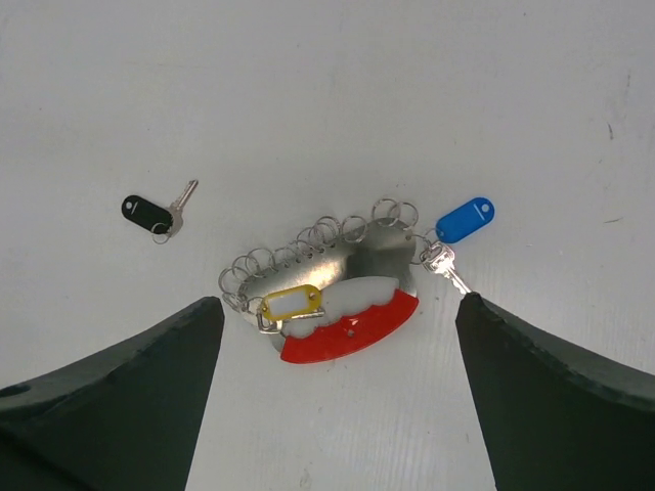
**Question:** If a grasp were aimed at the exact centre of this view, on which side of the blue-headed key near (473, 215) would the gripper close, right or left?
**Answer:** left

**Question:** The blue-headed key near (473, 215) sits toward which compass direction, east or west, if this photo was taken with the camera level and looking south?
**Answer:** west

